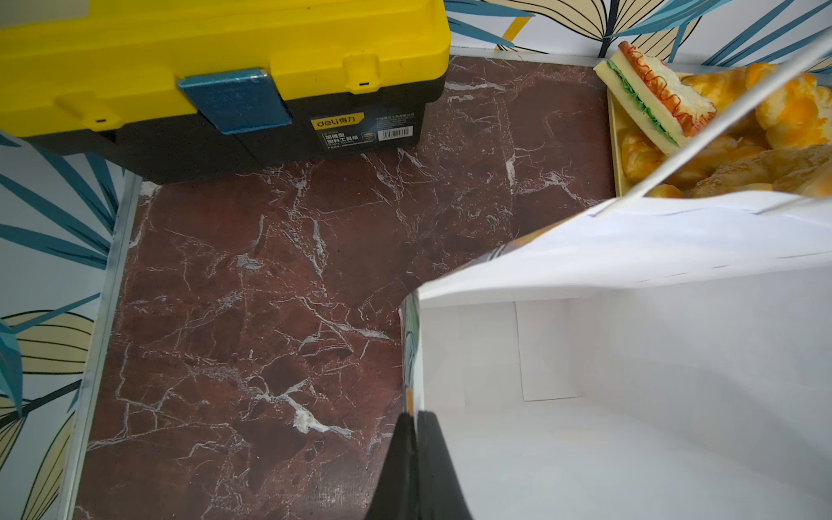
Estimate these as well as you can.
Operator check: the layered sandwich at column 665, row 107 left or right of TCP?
right

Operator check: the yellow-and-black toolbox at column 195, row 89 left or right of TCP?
left

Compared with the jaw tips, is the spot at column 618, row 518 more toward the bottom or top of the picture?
bottom

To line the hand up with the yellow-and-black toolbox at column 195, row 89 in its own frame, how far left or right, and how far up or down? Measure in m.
left: 0.166 / up: 0.096

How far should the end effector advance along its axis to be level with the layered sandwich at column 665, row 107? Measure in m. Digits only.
0.320

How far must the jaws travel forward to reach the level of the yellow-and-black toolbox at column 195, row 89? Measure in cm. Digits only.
18.7

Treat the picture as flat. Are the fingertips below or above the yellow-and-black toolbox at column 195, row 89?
below

